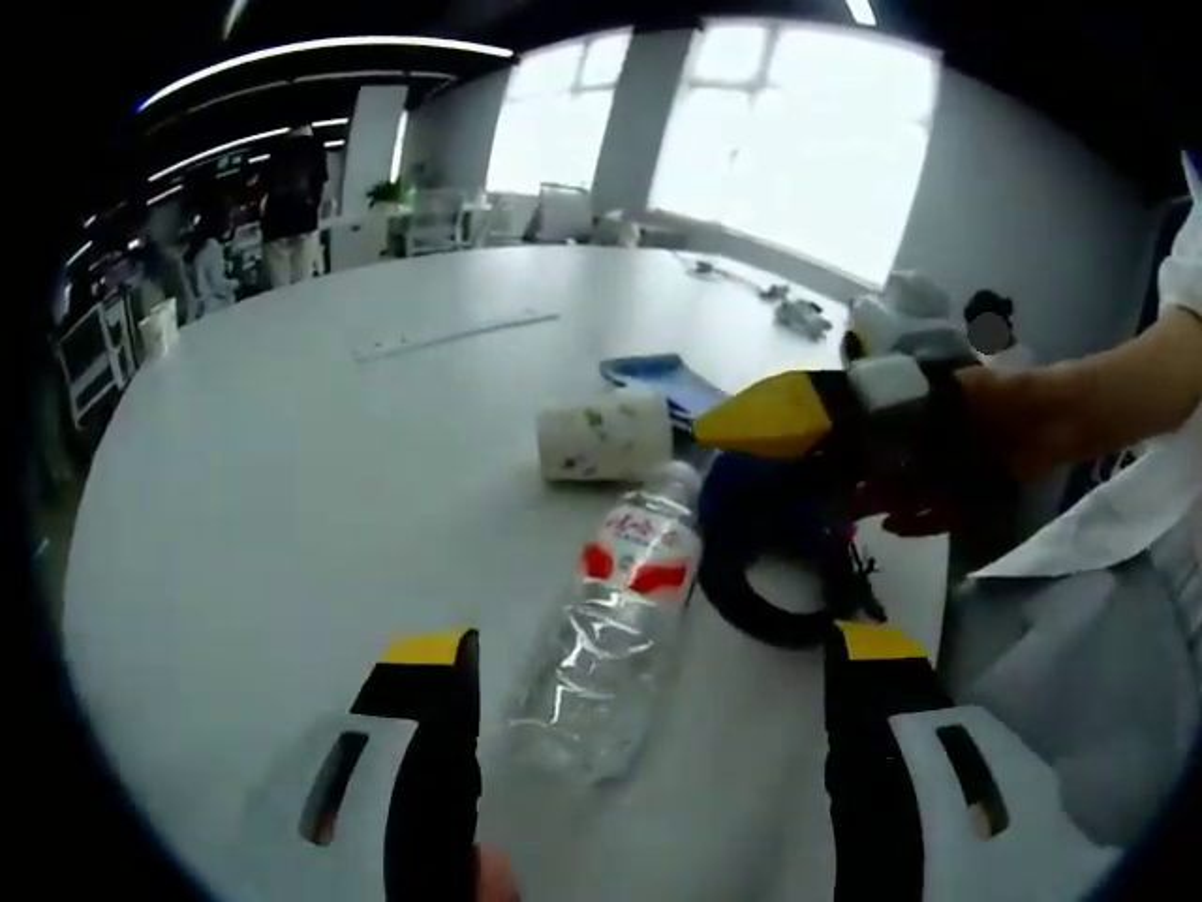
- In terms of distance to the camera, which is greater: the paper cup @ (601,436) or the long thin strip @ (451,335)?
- The long thin strip
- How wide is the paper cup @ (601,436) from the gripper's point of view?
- Around 5.8 centimetres
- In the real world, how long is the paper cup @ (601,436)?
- Around 8.3 centimetres
